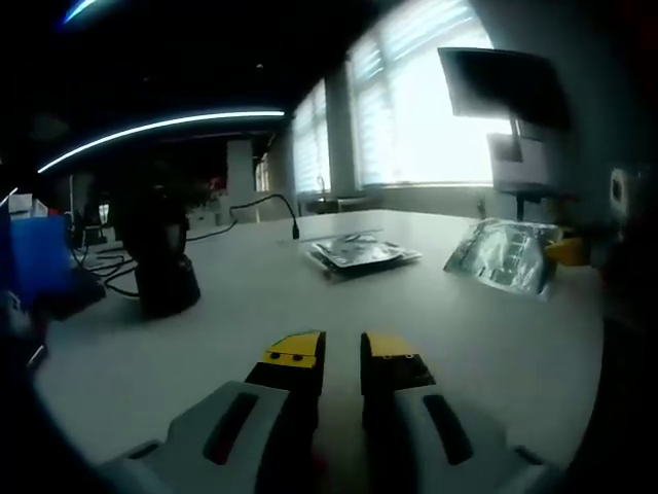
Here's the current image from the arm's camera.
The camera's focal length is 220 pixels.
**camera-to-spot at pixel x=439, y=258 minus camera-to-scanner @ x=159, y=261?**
0.17 m

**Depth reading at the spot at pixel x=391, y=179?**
1.86 m

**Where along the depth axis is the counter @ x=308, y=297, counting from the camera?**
0.26 m

